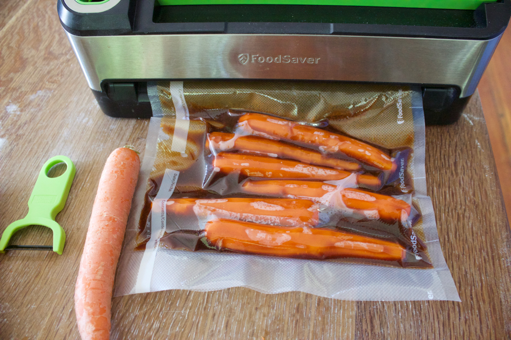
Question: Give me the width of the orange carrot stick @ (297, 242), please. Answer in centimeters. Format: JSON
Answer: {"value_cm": 2.7}

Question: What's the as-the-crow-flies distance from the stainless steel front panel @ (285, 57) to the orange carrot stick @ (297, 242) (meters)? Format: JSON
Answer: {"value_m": 0.178}

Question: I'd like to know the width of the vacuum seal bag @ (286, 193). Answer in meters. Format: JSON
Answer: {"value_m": 0.283}

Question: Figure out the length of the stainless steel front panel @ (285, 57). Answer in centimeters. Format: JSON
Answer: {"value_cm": 39.7}

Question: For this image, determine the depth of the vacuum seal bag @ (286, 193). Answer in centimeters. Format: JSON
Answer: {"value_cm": 52.2}

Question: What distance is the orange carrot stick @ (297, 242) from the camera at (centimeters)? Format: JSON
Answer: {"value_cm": 48.8}

